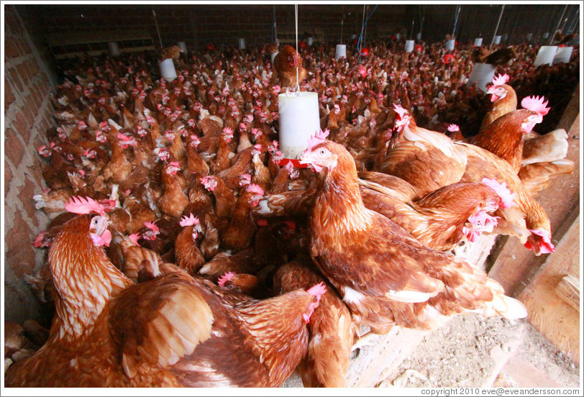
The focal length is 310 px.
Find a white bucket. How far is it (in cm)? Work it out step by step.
Location: (297, 121)
Opposite edges: (291, 157), (302, 91)
Apparent size = √((302 - 291)² + (157 - 91)²) = 67 px
Real size ≈ 35.0 cm
Depth = focal length × real size / apparent size = 310 × 35.0 / 67 = 161.9 cm
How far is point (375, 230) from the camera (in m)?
0.94
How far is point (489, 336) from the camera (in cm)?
148.4
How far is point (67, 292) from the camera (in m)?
0.83
